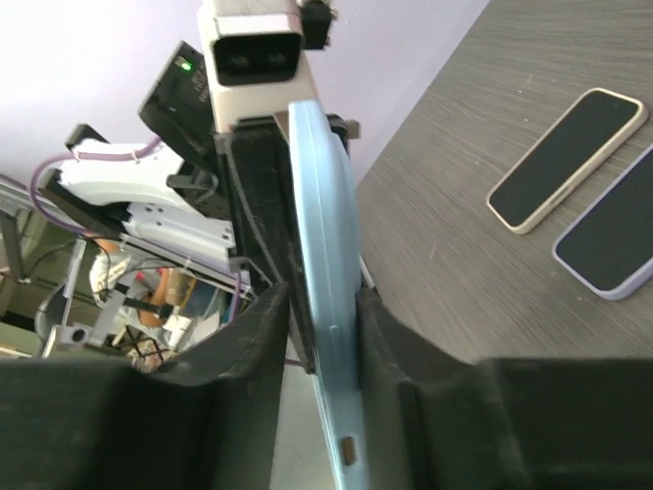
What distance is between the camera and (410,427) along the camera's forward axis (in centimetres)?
5.4

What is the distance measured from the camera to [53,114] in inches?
27.35

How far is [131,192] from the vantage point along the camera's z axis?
1.365ft

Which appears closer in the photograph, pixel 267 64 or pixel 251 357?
pixel 251 357

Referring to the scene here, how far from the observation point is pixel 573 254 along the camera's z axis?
328 mm

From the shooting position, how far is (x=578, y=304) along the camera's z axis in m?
0.319

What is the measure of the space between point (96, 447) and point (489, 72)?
2.136 ft

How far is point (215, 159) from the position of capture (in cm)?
29.1

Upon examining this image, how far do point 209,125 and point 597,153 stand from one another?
329mm

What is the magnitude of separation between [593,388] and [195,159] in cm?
29.9

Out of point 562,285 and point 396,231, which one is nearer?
point 562,285

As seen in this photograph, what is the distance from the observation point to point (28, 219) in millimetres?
760

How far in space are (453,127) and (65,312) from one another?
66.9 centimetres

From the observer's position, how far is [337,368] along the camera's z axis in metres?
0.120

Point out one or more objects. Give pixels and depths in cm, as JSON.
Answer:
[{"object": "case", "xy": [324, 236], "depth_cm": 11.4}]

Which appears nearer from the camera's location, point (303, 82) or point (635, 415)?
point (635, 415)

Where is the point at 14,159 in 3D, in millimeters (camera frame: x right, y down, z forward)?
(-573, -155, 723)

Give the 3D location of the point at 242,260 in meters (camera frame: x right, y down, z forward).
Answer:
(-0.053, 0.010, 0.249)
